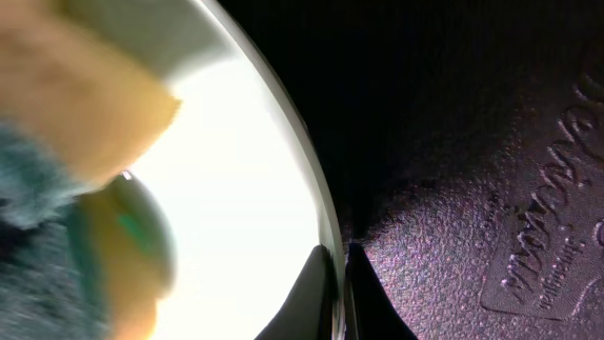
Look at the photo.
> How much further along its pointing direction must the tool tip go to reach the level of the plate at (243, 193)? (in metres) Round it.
About 0.01 metres.
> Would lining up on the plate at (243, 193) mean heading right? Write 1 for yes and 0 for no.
0
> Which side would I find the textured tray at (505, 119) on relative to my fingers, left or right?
Right.
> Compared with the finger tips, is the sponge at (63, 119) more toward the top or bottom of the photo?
Top.
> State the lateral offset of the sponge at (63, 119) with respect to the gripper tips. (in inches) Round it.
Left by 3 inches.
